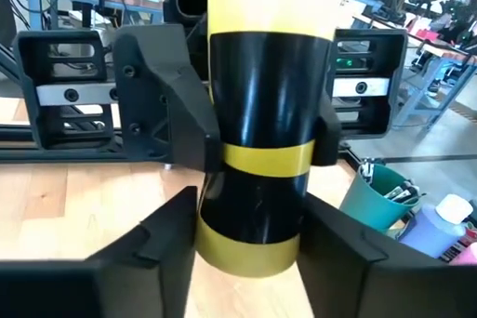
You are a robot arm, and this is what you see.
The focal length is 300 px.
Question: I need to know whether the bottle at (434, 230) is less than 200 mm from the hand's fingertips. Reply YES or NO.
Answer: NO.

Question: I need to know whether the white cap at (453, 209) is less than 500 mm from the hand's fingertips. Reply YES or NO.
Answer: YES.

